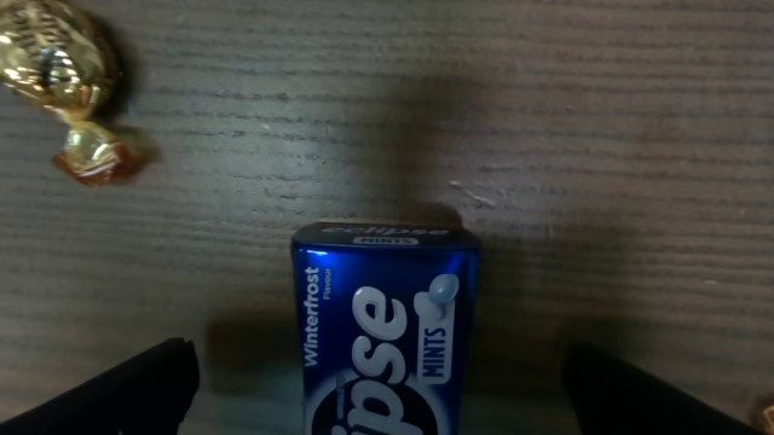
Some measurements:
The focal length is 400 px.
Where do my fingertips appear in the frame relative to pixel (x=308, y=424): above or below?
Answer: above
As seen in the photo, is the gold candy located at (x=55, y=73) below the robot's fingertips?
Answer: no
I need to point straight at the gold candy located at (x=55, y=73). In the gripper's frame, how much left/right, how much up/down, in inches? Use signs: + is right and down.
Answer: (-2.7, -2.5)
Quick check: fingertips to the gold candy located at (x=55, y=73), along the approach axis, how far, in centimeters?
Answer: 1.3
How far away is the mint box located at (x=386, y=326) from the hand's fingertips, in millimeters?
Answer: 23
